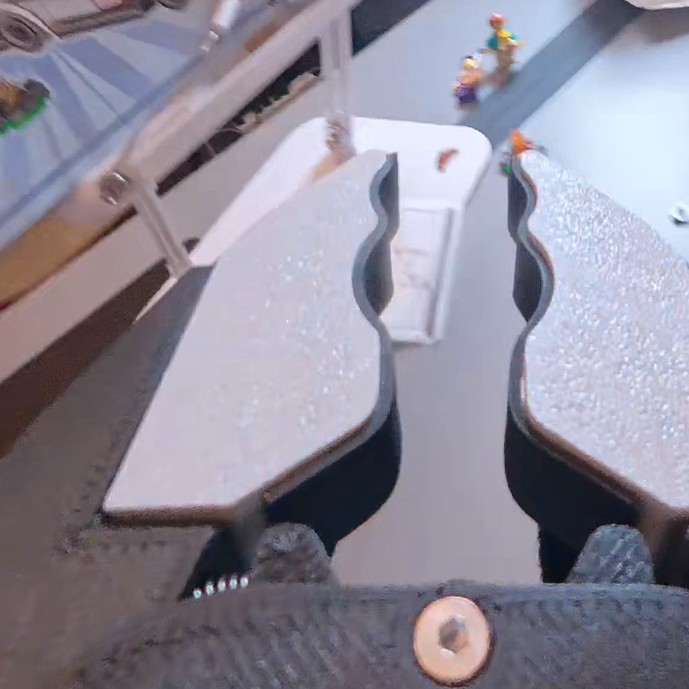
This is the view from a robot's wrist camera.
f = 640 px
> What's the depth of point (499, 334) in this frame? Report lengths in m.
0.330
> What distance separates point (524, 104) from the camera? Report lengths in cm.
41.5
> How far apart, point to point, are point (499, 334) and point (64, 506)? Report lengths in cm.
27.9
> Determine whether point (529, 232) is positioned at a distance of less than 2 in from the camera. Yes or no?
no
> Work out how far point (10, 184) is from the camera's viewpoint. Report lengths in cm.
22.2
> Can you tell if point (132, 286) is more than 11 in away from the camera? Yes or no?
yes
